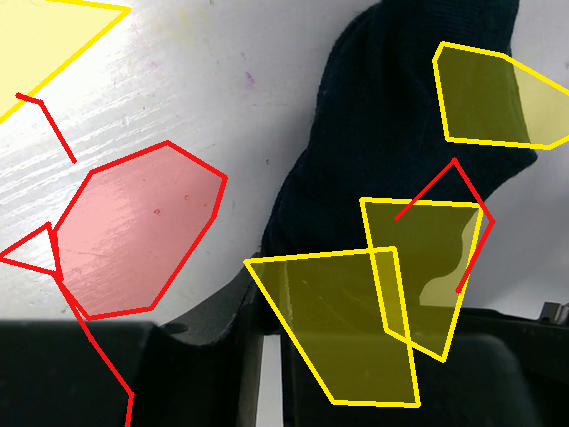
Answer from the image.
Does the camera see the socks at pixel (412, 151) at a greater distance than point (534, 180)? Nope.
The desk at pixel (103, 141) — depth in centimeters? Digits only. 12.4
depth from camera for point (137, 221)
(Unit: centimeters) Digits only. 13.7
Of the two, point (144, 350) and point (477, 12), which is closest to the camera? point (144, 350)
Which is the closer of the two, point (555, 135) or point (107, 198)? point (107, 198)
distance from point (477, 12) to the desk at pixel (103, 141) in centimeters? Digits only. 13.5
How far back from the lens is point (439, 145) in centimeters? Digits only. 14.2
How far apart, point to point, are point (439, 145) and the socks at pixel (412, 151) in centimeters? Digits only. 1.2
